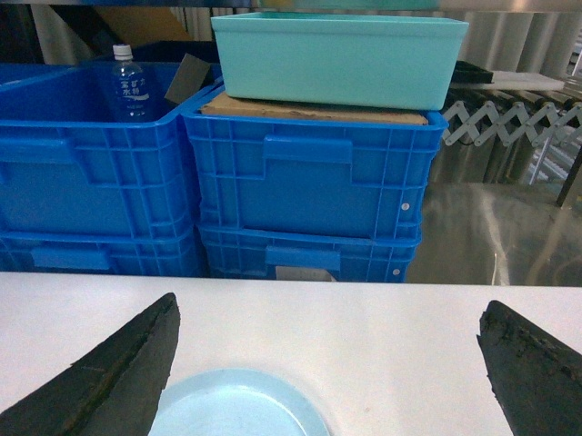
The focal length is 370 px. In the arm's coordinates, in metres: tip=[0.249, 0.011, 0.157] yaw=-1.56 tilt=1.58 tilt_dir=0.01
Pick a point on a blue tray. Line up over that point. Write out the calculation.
Blue tray: pixel (238, 405)
Where the gripper would land: below the picture
Offset right in the picture ≈ -0.066 m
Offset up in the picture ≈ 0.133 m
Picture right, in the arm's axes = (cos(yaw), sin(yaw)) = (cos(-1.56), sin(-1.56)) = (0.011, -1.000)
Picture up, in the arm's axes = (-sin(yaw), cos(yaw)) = (1.000, 0.011)
Move = offset right × picture right + offset up × picture up = -0.066 × (0.011, -1.000) + 0.133 × (1.000, 0.011) = (0.132, 0.067) m
Goal = tip + move = (0.249, 0.011) + (0.132, 0.067) = (0.381, 0.078) m
Distance to move = √(0.132² + 0.067²) = 0.148 m
Already lined up (within 0.02 m)? 0.148 ≥ 0.02, so no
